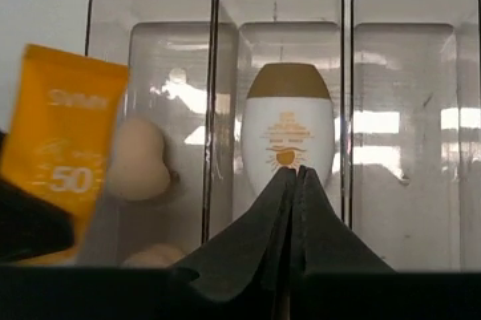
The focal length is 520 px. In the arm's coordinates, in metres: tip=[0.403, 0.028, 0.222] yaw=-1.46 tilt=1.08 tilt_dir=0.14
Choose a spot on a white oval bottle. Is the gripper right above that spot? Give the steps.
White oval bottle: pixel (287, 118)
Going straight down, the gripper lands at: (324, 207)
Error right in the picture: about -0.023 m
Error up in the picture: about 0.055 m
Picture right, in the arm's axes = (cos(yaw), sin(yaw)) = (cos(-1.46), sin(-1.46)) = (0.111, -0.994)
Picture up, in the arm's axes = (-sin(yaw), cos(yaw)) = (0.994, 0.111)
Move = error right * picture right + error up * picture up = -0.023 * (0.111, -0.994) + 0.055 * (0.994, 0.111) = (0.052, 0.029) m
Target = tip + move = (0.403, 0.028) + (0.052, 0.029) = (0.455, 0.057) m
Length of the move = sqrt(0.052^2 + 0.029^2) = 0.060 m
Lined up (within 0.02 m)? 0.060 >= 0.02, so no
